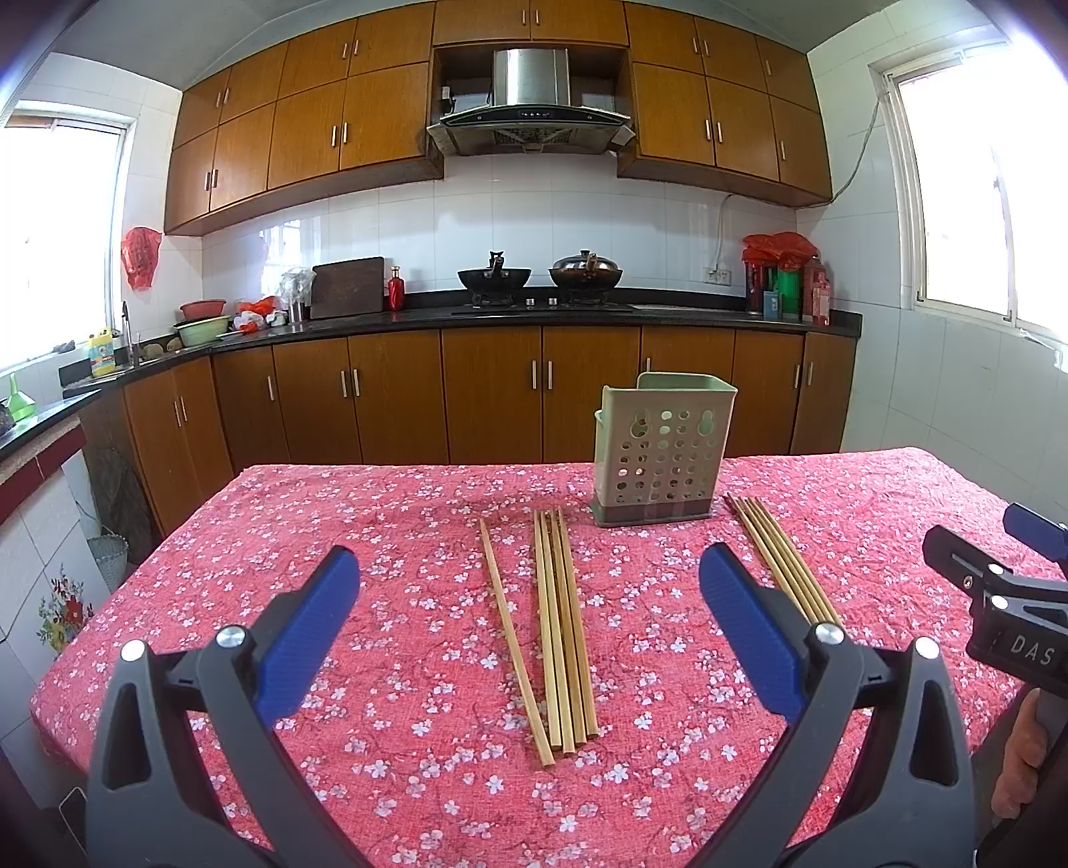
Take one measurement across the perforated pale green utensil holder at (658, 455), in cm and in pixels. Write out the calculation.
Physical size ≈ 15.8 cm
Opposite edges: (661, 522), (667, 373)
Apparent size = √((667 - 661)² + (522 - 373)²) = 149 px
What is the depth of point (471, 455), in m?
1.672
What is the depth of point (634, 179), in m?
1.809
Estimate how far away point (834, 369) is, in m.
1.562
